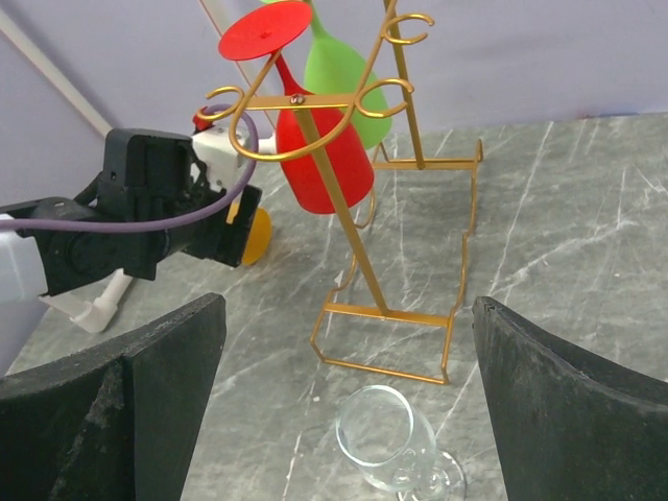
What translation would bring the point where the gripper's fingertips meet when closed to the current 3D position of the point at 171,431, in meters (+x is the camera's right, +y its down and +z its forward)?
(-0.044, 0.026, -0.037)

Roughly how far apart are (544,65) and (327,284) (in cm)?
42.7

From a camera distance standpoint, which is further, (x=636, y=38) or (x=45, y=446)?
(x=636, y=38)

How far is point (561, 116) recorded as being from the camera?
658mm

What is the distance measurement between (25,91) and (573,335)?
35.72 inches

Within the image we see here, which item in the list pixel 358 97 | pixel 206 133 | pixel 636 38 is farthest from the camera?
pixel 636 38

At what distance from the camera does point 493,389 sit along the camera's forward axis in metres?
0.12

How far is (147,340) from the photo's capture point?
0.10 metres

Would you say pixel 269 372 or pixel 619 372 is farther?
pixel 269 372

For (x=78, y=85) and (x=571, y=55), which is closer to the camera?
(x=571, y=55)

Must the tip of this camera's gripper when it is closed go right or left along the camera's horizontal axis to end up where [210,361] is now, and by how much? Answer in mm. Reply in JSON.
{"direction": "left", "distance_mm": 42}

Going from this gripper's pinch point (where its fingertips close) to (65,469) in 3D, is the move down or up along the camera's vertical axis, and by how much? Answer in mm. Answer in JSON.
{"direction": "down", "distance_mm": 17}

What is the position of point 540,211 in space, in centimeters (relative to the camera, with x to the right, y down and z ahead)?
(26.9, -5.1, 57.2)

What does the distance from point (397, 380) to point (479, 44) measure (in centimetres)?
46.1

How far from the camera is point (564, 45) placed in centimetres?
58.0

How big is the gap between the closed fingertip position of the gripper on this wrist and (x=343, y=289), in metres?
0.45

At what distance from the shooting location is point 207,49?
0.72 m

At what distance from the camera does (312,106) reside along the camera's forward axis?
0.925ft

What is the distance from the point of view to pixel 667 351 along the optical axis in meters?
0.43

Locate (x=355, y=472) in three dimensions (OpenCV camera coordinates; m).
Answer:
(0.022, 0.227, 0.464)

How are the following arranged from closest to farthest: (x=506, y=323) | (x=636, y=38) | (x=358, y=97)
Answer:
1. (x=506, y=323)
2. (x=358, y=97)
3. (x=636, y=38)

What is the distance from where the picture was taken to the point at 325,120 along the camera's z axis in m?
0.40

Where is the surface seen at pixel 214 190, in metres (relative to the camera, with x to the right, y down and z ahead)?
(-0.132, -0.067, 0.511)

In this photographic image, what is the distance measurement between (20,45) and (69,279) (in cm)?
60.7

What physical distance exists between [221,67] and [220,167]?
0.33 meters

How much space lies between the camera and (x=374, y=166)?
0.72m

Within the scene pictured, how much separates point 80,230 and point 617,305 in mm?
521
